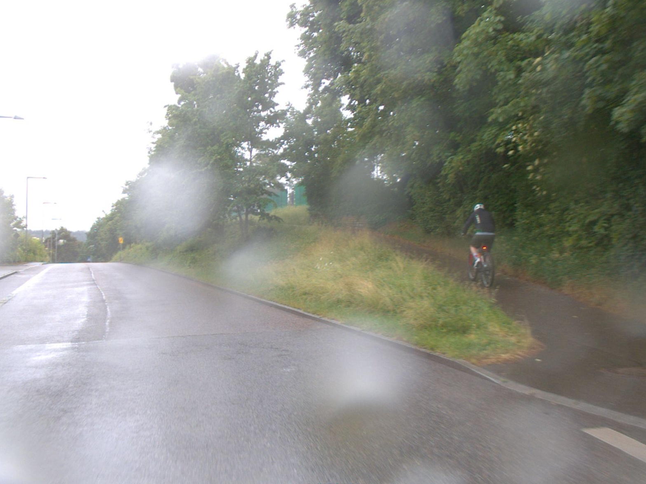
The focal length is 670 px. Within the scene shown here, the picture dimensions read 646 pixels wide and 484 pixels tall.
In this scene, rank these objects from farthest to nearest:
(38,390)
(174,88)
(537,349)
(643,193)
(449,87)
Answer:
1. (174,88)
2. (449,87)
3. (643,193)
4. (537,349)
5. (38,390)

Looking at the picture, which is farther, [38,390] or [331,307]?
[331,307]

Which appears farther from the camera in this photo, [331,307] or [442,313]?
[331,307]

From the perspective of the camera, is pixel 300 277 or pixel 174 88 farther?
pixel 174 88

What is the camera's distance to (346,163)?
2945cm

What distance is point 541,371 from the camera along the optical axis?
7.24 meters

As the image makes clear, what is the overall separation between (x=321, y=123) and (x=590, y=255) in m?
25.2

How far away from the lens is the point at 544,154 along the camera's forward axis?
49.8ft

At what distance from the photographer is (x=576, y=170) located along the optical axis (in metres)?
14.6

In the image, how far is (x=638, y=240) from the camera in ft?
37.9

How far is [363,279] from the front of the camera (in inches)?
516

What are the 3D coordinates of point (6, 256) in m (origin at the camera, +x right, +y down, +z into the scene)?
(-26.58, 1.18, 55.23)

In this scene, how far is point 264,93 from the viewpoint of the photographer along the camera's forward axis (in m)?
30.0

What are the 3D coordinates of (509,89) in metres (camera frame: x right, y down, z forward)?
(4.18, -3.26, 15.02)

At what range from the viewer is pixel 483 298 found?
10394mm

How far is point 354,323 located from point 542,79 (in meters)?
5.43

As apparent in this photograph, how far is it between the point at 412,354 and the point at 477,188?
12284mm

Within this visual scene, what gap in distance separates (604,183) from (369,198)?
60.1 ft

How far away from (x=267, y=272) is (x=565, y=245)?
8.45 m

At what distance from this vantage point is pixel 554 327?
375 inches

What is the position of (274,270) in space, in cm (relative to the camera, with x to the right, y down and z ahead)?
(-127, 71, 1742)

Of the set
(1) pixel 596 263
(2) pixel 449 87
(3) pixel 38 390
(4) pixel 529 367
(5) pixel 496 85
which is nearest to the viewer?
(3) pixel 38 390

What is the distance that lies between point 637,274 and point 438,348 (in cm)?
509
